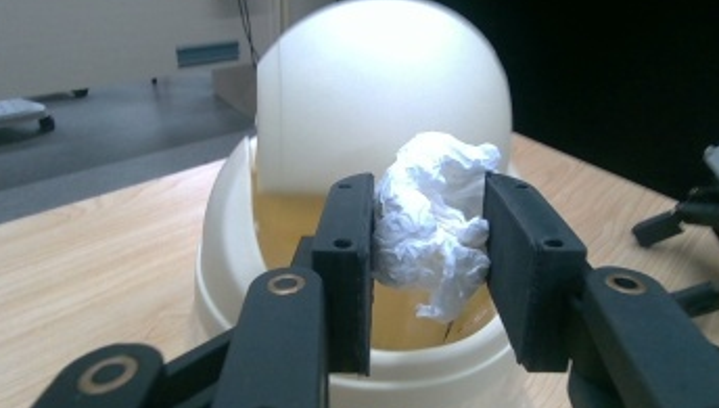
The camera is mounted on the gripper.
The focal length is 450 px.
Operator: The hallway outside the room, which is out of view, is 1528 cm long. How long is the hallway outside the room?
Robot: The hallway is 1528 cm long.
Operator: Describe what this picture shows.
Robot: A black gripper holds a crumpled white wad in front of the opening of a white bin on a light wooden table.
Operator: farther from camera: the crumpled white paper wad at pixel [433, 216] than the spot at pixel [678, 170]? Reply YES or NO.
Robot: NO
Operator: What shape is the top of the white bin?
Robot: Rounded, like a dome
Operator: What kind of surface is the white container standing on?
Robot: It is standing on a light wood-grain tabletop.
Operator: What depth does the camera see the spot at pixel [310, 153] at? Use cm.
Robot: approx. 14.3 centimetres
